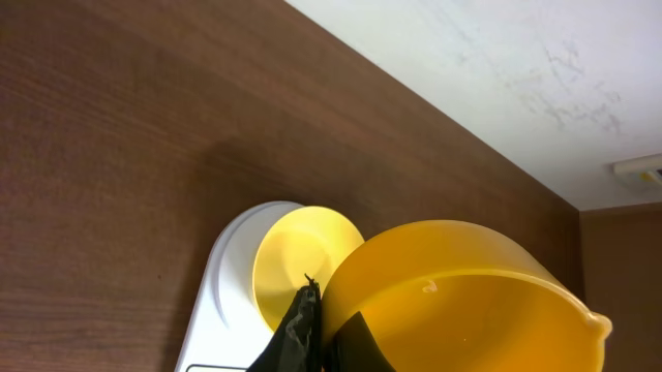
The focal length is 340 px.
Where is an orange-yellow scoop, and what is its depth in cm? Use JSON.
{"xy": [313, 237], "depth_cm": 34.1}
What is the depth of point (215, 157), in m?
0.345
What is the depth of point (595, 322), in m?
0.068
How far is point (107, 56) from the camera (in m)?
0.304
